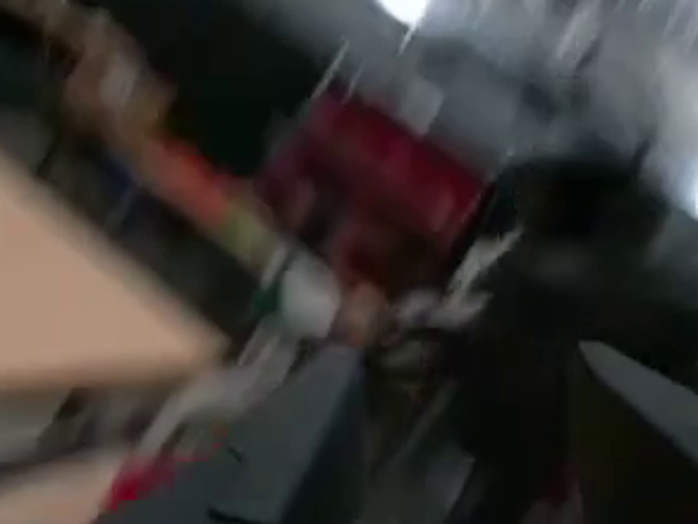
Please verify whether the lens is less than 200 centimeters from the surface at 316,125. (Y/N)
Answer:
N.
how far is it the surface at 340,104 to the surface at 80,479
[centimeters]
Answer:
261.8 centimeters.
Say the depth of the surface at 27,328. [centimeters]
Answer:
82.8 centimeters.
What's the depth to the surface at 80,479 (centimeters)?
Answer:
71.3 centimeters.
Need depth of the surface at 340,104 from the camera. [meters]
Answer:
3.183 meters.
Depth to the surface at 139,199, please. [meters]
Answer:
2.875 meters.
